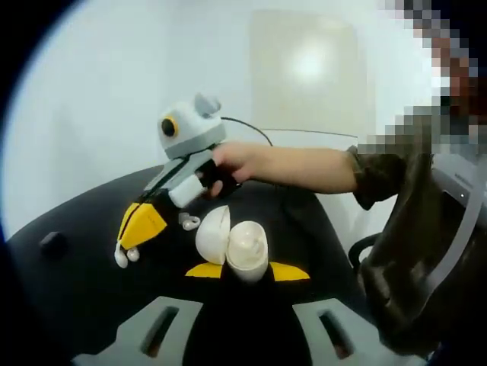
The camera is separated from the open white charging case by 9.8 centimetres.
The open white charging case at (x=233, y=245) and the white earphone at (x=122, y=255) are 10.9 centimetres apart.
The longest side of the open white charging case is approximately 4.9 centimetres.
